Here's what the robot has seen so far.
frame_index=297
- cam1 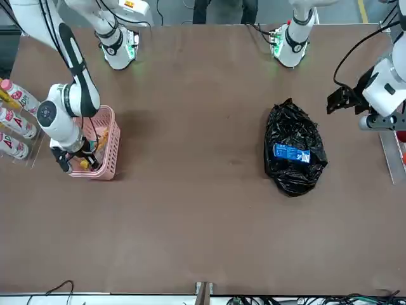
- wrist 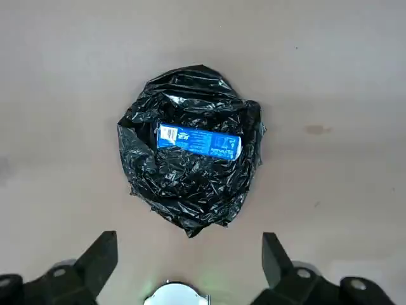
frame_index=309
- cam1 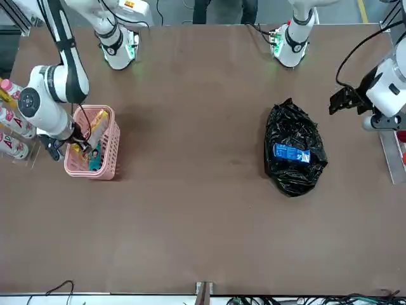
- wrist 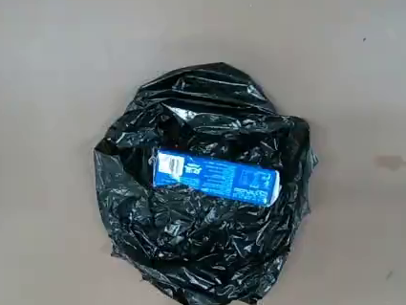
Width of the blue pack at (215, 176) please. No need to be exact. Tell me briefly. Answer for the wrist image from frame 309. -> Somewhere near 5cm.
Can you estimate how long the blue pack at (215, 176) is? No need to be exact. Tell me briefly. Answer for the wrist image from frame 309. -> Best guess, 19cm.
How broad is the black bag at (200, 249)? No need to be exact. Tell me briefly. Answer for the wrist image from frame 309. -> It's about 33cm across.
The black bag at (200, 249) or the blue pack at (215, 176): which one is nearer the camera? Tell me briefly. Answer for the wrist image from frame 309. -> The blue pack is nearer the lens.
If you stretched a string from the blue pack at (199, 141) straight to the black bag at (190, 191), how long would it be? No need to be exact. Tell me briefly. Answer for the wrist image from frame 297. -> approx 16cm
